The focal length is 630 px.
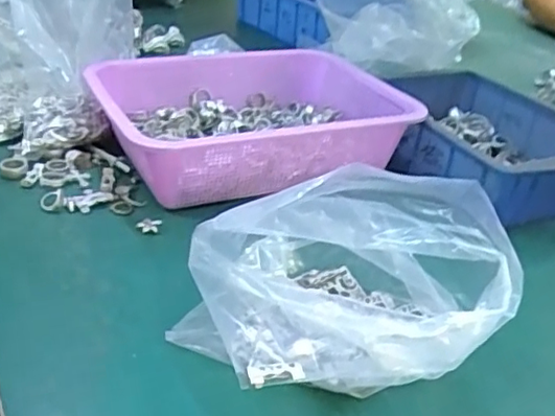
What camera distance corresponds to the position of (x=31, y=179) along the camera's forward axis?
1.892 feet

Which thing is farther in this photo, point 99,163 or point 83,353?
point 99,163

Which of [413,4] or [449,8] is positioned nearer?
[413,4]

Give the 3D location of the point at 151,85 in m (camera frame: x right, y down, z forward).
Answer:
(-0.138, -0.134, 0.680)

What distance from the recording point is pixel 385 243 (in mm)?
393

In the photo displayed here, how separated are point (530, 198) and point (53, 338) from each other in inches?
16.89

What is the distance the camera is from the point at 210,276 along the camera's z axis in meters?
0.375

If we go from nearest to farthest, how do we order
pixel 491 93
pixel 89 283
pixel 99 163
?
pixel 89 283, pixel 99 163, pixel 491 93

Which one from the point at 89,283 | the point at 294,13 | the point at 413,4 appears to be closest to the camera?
the point at 89,283

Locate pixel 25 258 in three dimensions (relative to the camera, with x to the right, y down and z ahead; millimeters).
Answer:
(-196, 40, 480)

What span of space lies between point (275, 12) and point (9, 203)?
692 mm

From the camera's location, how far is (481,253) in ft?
1.165

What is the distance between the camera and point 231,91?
0.736m

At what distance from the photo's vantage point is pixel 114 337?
417mm

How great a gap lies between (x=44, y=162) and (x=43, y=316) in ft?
0.708

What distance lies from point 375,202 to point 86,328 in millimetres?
211

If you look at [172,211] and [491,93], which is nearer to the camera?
[172,211]

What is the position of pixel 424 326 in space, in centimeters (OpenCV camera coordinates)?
(7.6, 6.1, 32.8)

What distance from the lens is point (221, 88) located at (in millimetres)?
725

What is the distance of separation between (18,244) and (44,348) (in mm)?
126

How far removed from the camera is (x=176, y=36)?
1.019 m

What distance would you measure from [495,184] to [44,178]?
41.1cm

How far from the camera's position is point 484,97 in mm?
790
